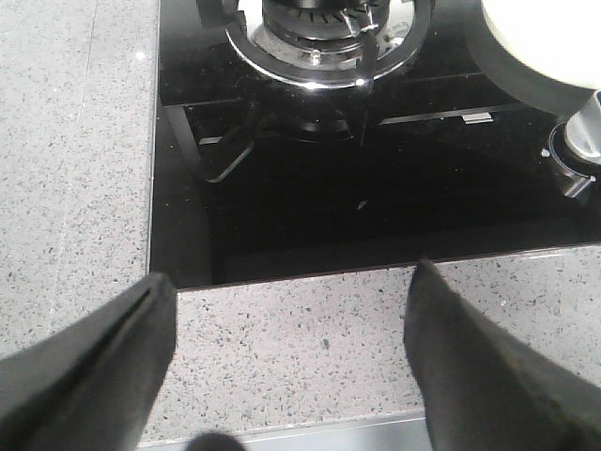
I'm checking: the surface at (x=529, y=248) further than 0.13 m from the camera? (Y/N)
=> Y.
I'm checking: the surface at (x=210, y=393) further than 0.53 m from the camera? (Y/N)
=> N.
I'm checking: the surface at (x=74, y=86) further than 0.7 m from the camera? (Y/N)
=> N.
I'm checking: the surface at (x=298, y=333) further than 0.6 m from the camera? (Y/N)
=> N.
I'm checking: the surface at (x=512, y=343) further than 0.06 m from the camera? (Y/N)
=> Y.
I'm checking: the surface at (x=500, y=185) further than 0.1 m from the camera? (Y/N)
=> Y.
